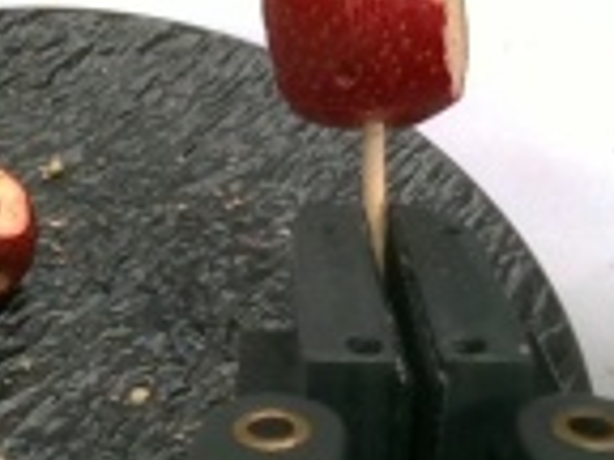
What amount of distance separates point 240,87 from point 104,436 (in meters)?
0.117

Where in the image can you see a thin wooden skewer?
[368,168]

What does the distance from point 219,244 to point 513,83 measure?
168mm

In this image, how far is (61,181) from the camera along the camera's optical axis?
231 millimetres

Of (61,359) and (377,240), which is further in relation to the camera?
(61,359)

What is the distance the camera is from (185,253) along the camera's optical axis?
0.754 ft

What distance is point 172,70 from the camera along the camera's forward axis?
0.863ft

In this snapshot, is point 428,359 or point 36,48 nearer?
point 428,359

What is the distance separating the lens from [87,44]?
0.257 metres

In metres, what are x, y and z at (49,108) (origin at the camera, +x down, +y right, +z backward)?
(-0.032, -0.068, -0.242)

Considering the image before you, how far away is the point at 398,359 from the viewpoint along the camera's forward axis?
0.269ft

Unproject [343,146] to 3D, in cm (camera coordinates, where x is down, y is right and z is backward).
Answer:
(-2.4, 1.0, -26.5)

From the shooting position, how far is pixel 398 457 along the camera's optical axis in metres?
0.082

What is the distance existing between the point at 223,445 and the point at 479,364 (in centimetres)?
2.2

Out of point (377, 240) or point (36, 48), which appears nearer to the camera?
point (377, 240)

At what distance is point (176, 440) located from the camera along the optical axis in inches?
7.60

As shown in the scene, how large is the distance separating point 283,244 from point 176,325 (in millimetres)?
41

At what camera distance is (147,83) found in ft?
0.848
